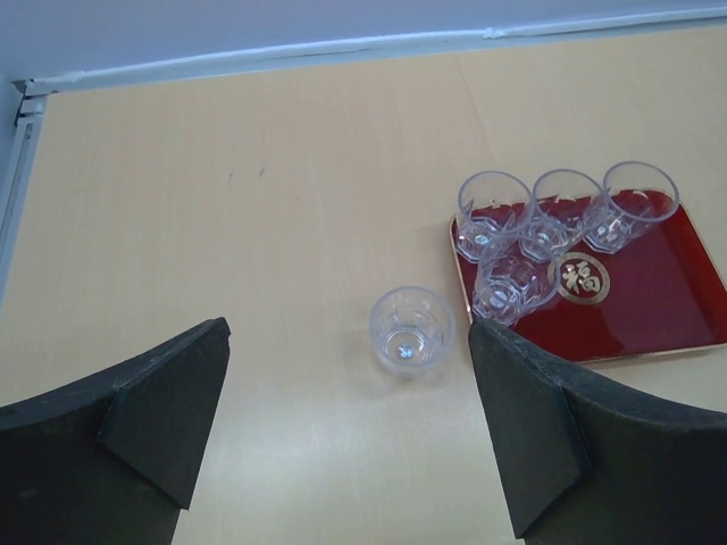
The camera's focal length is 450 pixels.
Suppose the fingertips of the gripper sit at the origin. Along the camera axes, x right, y down, z forward, where is the gold emblem, in mm?
(213, -14, 270)
